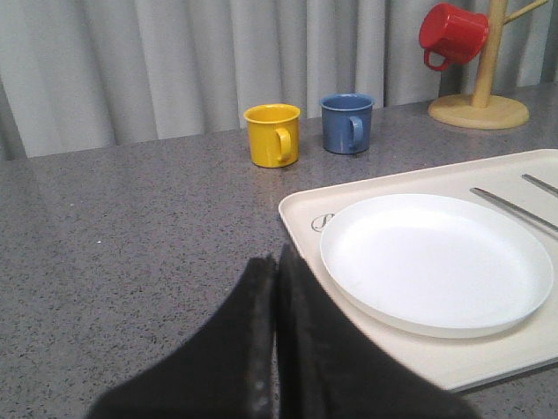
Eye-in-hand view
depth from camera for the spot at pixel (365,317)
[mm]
334 mm.
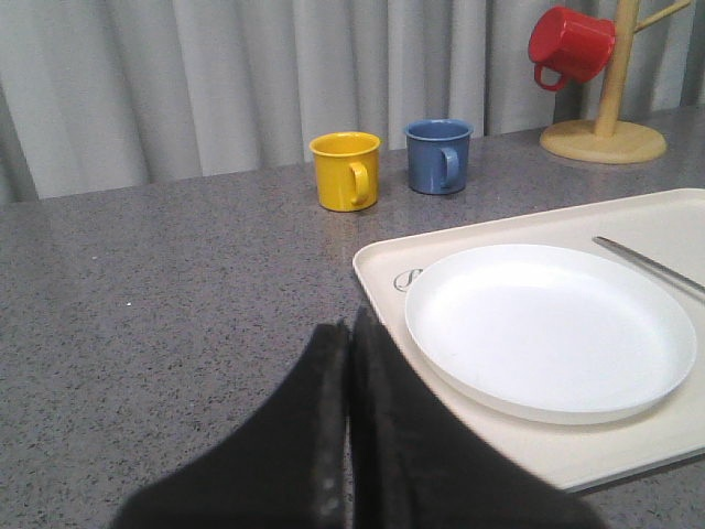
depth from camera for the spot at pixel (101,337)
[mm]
410 mm.
